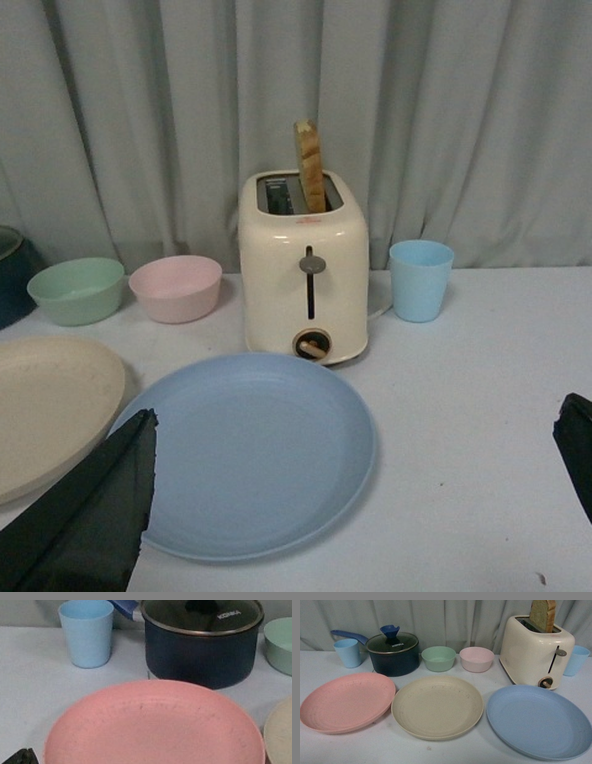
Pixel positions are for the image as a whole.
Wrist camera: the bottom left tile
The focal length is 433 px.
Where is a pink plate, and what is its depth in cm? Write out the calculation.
Location: (153, 753)
Opposite edges: (43, 759), (264, 759)
Size in pixels = 264 - 43 = 221 px
Actual size ≈ 21.9 cm
Distance from the camera = focal length · actual size / size in pixels = 433 · 21.9 / 221 = 42.9 cm
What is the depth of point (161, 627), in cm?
54.7
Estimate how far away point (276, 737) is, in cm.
47.8
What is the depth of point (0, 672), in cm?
61.0
